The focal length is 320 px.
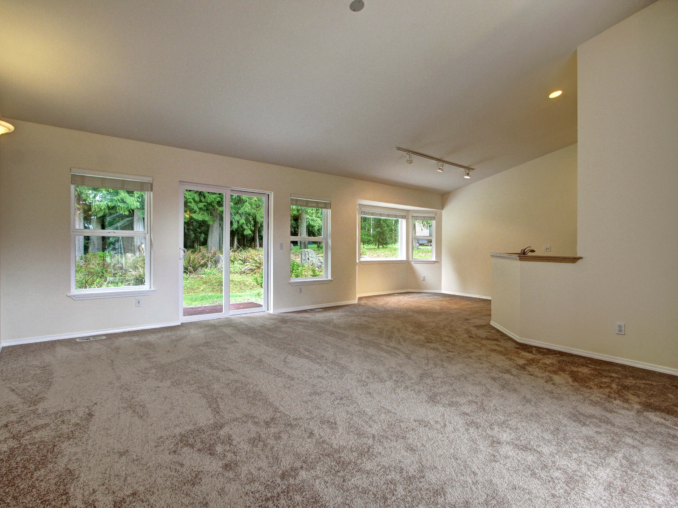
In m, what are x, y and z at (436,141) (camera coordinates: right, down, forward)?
(1.49, -1.74, 5.04)

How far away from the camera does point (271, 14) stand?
7.95 feet

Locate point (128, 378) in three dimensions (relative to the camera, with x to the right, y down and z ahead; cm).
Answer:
(-178, 105, 261)

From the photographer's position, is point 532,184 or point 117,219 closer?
point 117,219

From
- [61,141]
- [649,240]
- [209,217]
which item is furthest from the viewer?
[209,217]

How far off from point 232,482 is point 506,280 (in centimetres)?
394

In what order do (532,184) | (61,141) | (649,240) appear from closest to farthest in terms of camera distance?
(649,240), (61,141), (532,184)

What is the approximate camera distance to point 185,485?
4.66ft

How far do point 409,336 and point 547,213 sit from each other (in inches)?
168

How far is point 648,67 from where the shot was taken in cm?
305

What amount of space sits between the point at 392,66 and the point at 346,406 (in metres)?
3.04

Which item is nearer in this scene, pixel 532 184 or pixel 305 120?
pixel 305 120

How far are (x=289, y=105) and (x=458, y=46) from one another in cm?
179

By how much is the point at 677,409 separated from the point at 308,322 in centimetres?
373

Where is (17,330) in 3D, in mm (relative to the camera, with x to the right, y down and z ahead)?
(-3629, 860, 3431)

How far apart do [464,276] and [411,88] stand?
213 inches

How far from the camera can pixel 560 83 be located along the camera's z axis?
152 inches

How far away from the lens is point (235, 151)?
4.72 metres

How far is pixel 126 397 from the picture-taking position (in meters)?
2.27

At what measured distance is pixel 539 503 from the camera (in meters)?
1.39

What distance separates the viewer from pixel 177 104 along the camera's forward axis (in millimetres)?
3418

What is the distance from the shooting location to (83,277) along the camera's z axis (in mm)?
3854

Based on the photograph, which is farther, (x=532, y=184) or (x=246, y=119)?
(x=532, y=184)
